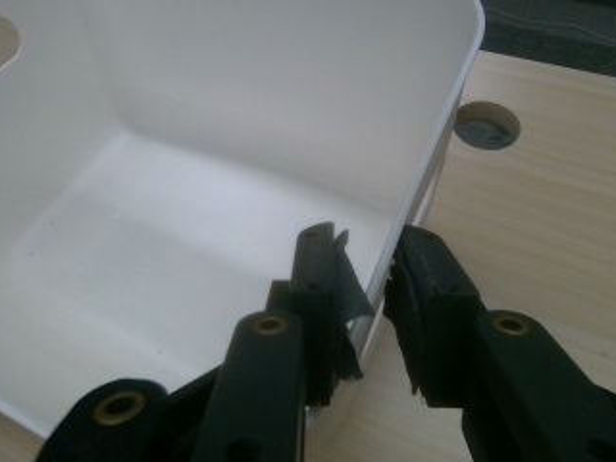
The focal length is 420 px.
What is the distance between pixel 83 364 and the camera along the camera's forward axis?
22.5cm

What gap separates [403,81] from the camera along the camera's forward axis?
0.20m

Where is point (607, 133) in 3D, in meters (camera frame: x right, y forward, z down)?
(0.217, 0.292, -0.071)

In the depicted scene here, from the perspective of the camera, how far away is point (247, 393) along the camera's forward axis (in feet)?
0.18

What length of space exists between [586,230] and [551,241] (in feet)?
0.08

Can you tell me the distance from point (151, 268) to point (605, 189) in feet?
0.98

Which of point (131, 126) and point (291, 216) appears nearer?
point (291, 216)

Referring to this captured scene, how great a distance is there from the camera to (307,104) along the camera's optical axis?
23.6 cm

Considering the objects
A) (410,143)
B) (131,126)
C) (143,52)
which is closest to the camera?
(410,143)

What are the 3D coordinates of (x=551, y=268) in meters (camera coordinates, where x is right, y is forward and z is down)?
(0.148, 0.246, 0.023)

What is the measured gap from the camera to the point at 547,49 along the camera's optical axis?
1.19 meters

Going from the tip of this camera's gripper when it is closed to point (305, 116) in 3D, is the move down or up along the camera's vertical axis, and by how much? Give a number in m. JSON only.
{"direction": "up", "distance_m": 0.072}

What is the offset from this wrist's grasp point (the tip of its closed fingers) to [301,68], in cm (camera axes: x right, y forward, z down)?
(-1.7, 11.0, -9.3)

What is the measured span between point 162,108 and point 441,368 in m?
0.27

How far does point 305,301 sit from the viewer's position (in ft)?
0.24

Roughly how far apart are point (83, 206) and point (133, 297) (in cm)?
7.9

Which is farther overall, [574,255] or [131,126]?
[131,126]

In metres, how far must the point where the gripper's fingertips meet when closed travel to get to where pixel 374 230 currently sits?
0.14

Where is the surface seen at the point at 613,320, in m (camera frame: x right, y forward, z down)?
(0.173, 0.227, 0.051)

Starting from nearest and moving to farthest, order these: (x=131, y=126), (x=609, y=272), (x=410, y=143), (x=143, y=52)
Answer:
(x=410, y=143)
(x=609, y=272)
(x=143, y=52)
(x=131, y=126)

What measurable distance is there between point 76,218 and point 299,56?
17.9 centimetres

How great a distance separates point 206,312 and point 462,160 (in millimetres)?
199

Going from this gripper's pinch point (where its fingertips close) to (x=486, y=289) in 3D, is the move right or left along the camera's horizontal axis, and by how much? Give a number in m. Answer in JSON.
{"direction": "right", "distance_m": 0.092}

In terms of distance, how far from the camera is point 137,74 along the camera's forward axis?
11.00 inches

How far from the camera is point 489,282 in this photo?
24.5 cm

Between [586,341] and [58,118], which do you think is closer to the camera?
[586,341]

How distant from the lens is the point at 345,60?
0.21 meters
